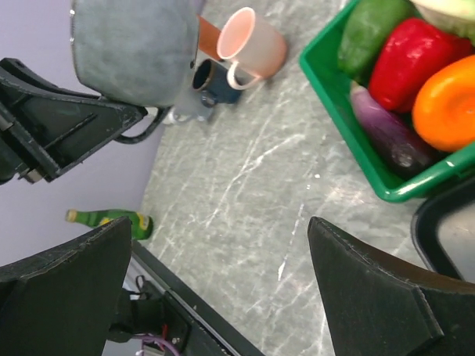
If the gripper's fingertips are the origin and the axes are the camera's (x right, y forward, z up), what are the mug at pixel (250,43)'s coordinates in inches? (1.4, 12.9, 9.5)
